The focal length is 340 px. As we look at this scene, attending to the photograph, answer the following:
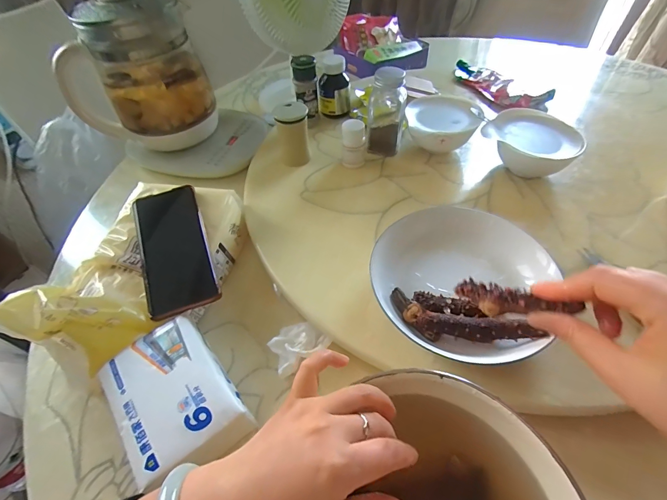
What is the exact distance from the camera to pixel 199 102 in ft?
1.81

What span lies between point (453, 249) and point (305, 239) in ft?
0.57

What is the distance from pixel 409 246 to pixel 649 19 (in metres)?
1.39

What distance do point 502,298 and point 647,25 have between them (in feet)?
4.77

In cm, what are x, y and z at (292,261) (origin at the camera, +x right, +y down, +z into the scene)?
(-4.9, 1.4, 40.5)

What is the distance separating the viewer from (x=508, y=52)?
1.37 m

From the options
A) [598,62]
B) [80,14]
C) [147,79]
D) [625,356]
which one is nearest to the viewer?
[625,356]

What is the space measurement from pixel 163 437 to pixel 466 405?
24.9 cm

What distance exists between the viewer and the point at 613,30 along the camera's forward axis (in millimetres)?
1211

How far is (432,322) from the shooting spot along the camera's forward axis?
30.6 cm

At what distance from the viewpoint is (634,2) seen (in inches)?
44.34

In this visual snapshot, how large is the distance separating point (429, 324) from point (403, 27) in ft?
4.63

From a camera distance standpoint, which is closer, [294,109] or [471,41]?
[294,109]

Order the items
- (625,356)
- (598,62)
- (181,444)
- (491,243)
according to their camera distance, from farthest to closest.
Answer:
(598,62) > (491,243) > (181,444) > (625,356)

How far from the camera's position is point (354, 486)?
0.20 meters

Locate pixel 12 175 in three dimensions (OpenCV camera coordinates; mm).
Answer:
(-604, -141, 633)

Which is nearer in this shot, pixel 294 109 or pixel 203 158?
pixel 294 109

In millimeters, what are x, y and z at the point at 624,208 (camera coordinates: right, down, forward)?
(372, -53, 432)

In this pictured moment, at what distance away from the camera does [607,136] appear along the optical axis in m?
0.54

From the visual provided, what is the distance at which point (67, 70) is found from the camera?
1.574 ft

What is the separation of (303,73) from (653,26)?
127.9 centimetres

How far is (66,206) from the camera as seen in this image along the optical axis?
584mm

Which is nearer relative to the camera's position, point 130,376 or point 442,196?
point 130,376
